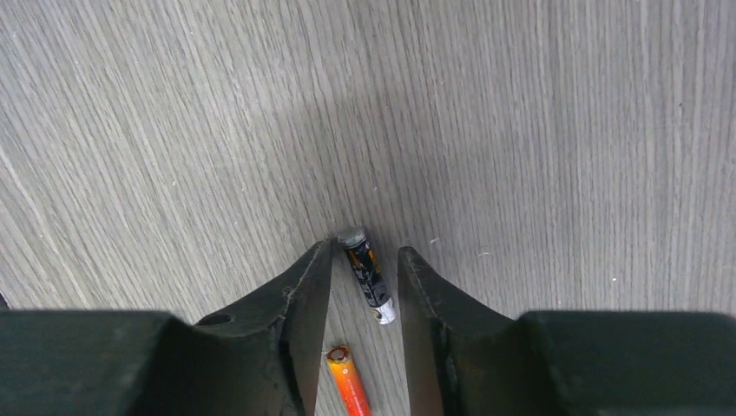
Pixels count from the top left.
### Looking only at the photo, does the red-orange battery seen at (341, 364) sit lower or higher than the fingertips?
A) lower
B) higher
A

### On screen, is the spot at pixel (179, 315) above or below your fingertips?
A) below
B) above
A

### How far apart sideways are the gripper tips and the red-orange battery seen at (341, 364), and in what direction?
0.4 inches left

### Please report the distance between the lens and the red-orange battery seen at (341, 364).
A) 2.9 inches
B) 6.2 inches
B

